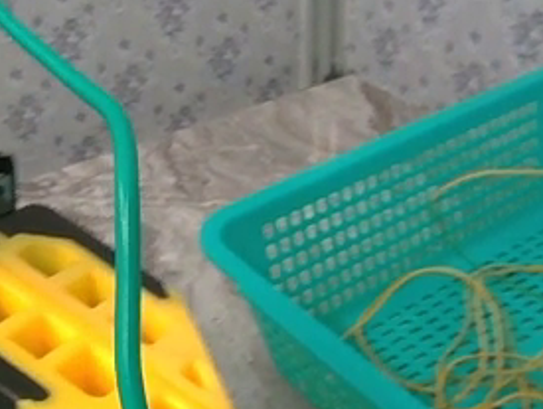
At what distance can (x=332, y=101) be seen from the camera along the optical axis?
81.0 cm

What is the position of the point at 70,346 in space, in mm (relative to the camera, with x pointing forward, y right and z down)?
(136, -36, 26)

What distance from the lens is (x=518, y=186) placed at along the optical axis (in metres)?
0.60

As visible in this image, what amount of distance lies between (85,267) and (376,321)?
0.39 meters

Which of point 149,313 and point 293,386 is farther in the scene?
point 293,386

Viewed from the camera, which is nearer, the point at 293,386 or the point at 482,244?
the point at 293,386

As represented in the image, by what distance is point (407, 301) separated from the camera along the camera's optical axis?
539mm

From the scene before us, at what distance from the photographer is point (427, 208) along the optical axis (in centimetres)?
54.9

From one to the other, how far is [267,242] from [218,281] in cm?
10.5

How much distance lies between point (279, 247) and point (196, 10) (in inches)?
15.74

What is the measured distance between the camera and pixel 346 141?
29.12 inches

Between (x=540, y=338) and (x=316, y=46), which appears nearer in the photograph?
(x=540, y=338)

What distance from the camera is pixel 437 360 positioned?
1.615ft

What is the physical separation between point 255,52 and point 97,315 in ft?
2.44

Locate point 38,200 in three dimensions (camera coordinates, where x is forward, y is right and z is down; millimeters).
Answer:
(661, -206, -3)

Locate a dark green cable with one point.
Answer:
[123,222]

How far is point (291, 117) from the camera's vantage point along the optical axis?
782mm

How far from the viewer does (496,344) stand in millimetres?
495
